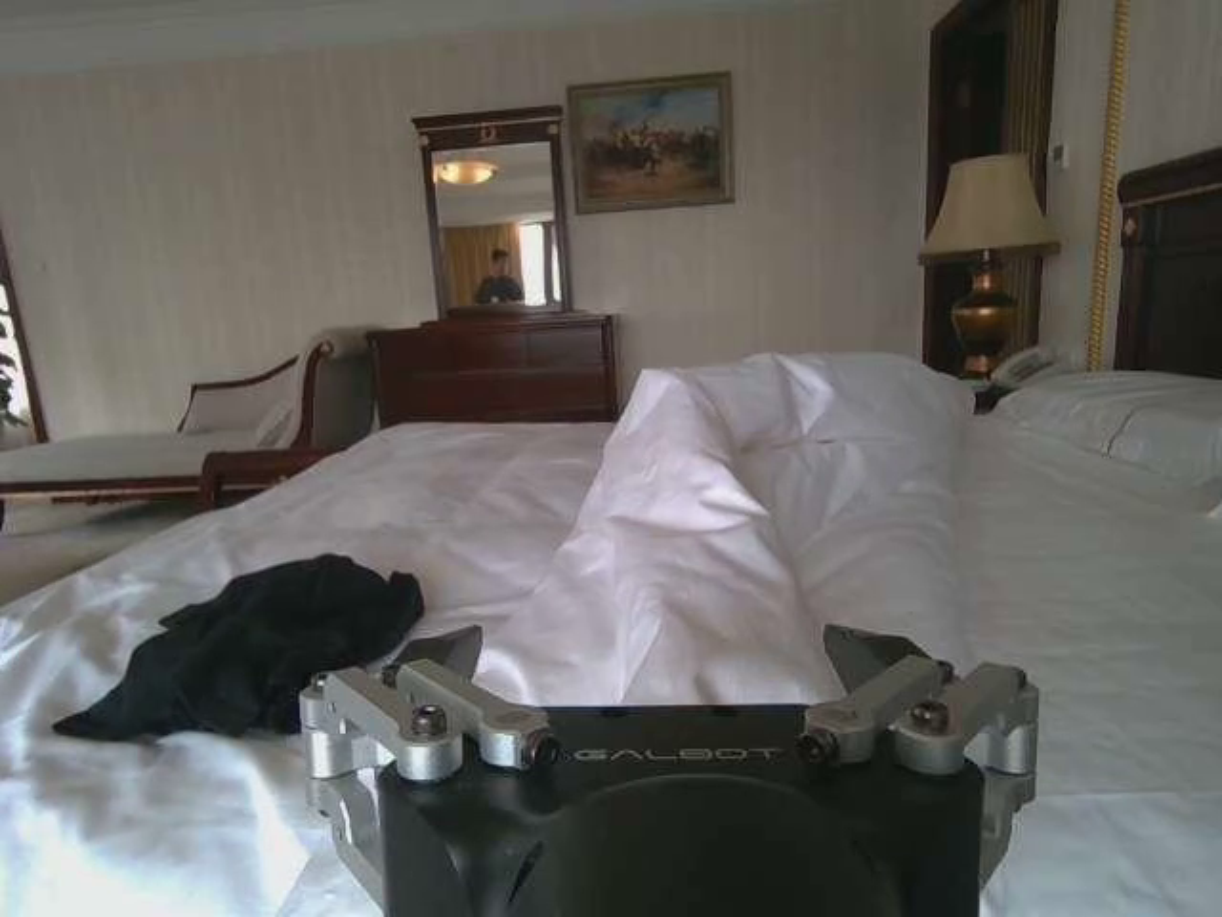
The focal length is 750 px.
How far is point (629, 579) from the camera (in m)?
0.39
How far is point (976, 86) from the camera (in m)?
3.31
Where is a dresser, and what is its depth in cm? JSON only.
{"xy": [520, 367], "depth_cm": 350.0}
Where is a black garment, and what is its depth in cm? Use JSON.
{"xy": [231, 663], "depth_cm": 61.5}
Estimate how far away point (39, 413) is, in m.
4.18
